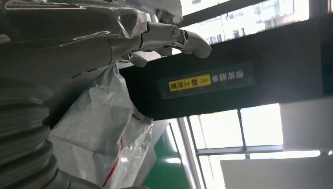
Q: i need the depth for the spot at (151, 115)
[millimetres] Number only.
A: 393
